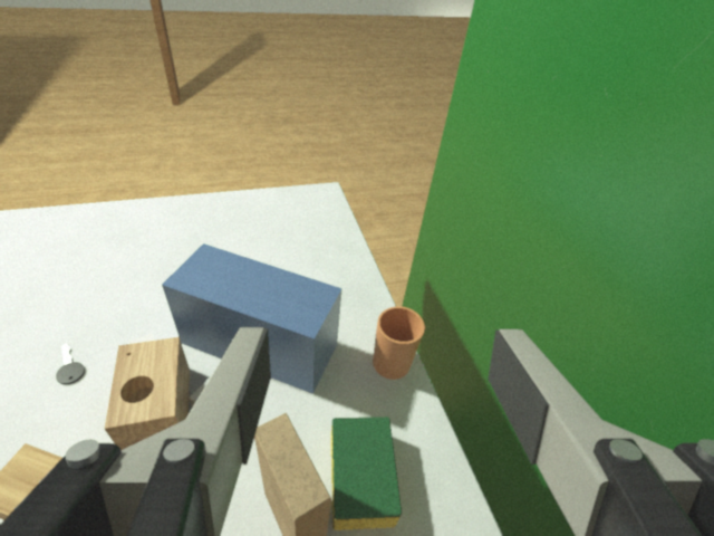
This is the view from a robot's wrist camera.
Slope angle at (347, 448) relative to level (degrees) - 0 degrees
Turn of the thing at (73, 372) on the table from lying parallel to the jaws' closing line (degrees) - 42 degrees
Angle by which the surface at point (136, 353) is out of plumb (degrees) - 89 degrees
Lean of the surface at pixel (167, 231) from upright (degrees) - 90 degrees
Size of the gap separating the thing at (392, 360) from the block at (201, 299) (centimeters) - 5 centimetres
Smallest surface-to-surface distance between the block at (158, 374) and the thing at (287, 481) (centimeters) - 10 centimetres
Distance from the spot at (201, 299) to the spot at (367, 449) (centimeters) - 22 centimetres
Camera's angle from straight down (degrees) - 47 degrees
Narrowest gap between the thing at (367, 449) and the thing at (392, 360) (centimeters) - 7 centimetres
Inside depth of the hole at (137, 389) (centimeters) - 2 centimetres
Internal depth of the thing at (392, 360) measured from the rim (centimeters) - 7 centimetres
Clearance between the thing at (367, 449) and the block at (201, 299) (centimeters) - 5 centimetres
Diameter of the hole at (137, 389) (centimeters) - 3 centimetres
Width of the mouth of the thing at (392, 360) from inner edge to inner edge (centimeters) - 5 centimetres
